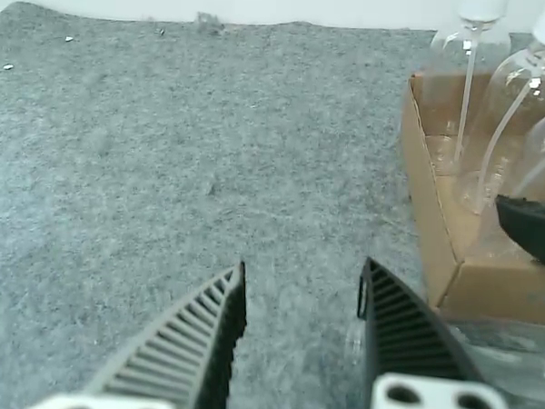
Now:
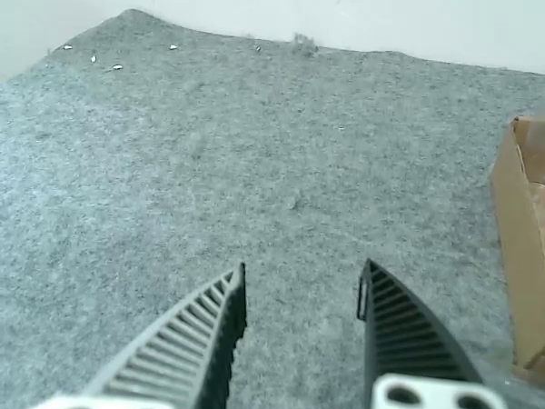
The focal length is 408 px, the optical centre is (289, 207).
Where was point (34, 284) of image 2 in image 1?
out of view
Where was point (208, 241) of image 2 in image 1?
[123, 240]
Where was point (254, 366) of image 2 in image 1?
hidden
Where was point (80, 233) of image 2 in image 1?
out of view
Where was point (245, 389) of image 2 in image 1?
hidden
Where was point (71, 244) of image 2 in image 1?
out of view
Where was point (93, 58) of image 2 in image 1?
out of view
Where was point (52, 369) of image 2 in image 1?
out of view
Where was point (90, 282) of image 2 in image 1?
out of view
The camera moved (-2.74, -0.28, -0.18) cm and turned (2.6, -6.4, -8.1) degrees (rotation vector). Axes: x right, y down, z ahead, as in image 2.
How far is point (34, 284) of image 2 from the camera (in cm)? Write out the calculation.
In image 1: out of view, so can't triangulate
Depth by eye ≈ 28.4 cm
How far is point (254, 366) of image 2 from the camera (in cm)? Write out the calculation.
In image 1: hidden, so can't triangulate
Depth by eye ≈ 24.0 cm
